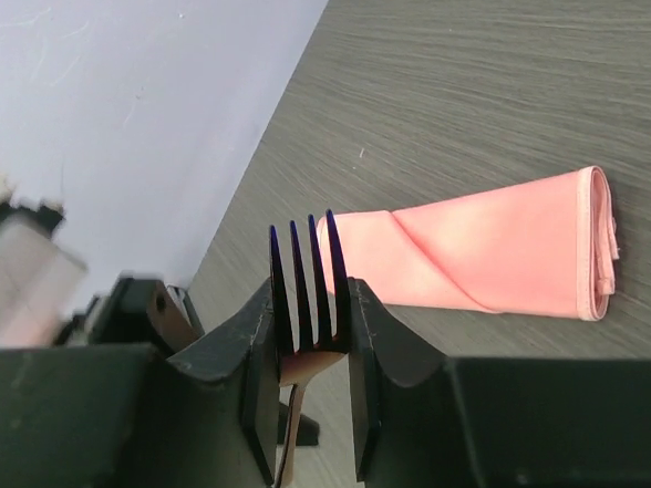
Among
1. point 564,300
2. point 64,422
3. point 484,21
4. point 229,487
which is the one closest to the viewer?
point 64,422

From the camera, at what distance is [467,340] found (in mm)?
318

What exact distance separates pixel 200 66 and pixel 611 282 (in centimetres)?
59.3

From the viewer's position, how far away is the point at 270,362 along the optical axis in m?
0.101

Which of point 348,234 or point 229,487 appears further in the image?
point 348,234

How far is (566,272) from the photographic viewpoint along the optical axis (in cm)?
25.7

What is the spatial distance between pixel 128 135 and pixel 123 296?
53.0cm

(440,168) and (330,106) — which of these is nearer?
(440,168)

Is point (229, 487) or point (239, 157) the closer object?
point (229, 487)

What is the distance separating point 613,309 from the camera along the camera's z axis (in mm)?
252

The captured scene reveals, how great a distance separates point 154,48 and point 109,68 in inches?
2.63

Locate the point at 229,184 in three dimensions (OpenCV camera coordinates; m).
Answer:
(-0.163, -0.102, 0.737)

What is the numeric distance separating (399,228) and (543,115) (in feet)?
0.449

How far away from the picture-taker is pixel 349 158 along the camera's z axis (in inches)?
19.05

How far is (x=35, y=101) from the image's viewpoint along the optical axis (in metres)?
0.560

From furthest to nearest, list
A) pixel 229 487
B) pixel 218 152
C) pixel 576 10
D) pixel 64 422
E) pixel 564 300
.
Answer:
pixel 218 152 → pixel 576 10 → pixel 564 300 → pixel 229 487 → pixel 64 422

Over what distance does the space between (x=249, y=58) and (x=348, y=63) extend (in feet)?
0.658

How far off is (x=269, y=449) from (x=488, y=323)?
0.796ft

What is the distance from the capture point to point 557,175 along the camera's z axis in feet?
0.974

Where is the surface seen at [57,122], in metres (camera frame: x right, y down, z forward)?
(-0.366, -0.166, 0.583)

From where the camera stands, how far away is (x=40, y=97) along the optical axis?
560 millimetres

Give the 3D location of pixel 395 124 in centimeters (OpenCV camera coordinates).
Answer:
(7.1, -12.2, 43.8)

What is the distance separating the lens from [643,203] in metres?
0.253
